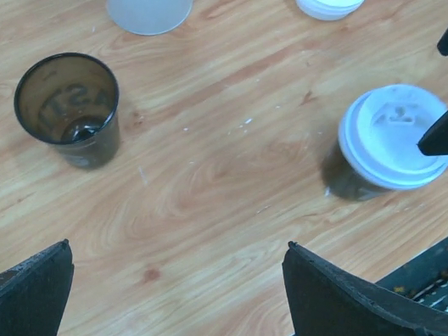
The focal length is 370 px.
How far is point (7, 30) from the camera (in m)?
0.441
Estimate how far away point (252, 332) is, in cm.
34.6
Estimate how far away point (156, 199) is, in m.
0.382
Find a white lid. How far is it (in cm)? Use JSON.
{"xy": [388, 119], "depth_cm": 29.5}
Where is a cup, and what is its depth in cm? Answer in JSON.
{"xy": [146, 17], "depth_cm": 41.4}
